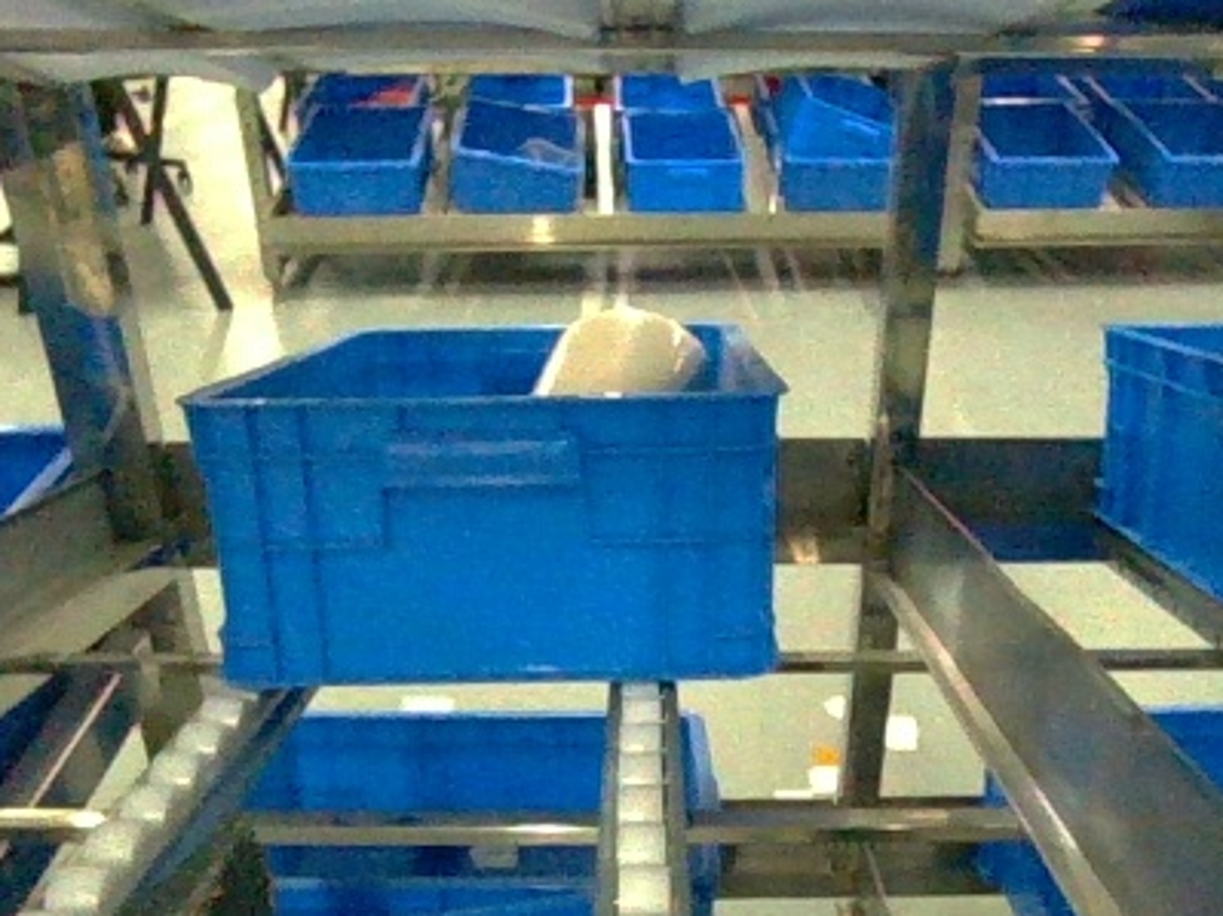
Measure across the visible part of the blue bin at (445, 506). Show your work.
Real size ≈ 30.0 cm
Edges: (211, 510), (772, 501)
Apparent size = √((772 - 211)² + (510 - 501)²) = 561 px
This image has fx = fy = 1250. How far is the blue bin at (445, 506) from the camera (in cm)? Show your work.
Depth = focal length · real size / apparent size = 1250 · 30.0 / 561 = 66.8 cm
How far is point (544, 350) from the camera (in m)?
1.024
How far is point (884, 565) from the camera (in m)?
1.042
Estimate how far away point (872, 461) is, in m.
1.063
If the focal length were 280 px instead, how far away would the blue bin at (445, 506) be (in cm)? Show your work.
Depth = focal length · real size / apparent size = 280 · 30.0 / 561 = 15.0 cm
